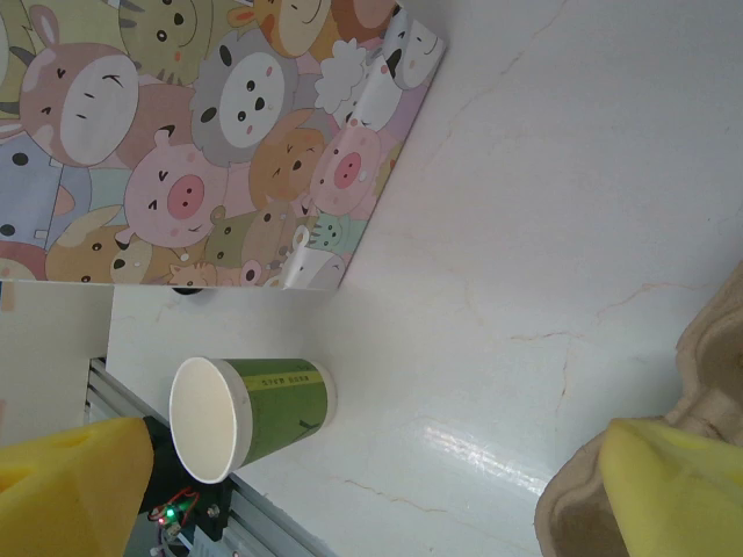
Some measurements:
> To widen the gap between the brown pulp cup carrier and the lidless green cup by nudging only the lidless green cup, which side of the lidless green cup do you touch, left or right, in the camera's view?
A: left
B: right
B
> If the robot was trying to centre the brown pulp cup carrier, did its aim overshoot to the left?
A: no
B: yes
B
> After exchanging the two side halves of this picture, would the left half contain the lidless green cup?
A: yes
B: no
B
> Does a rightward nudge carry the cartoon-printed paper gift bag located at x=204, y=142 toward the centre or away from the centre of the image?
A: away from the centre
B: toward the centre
B
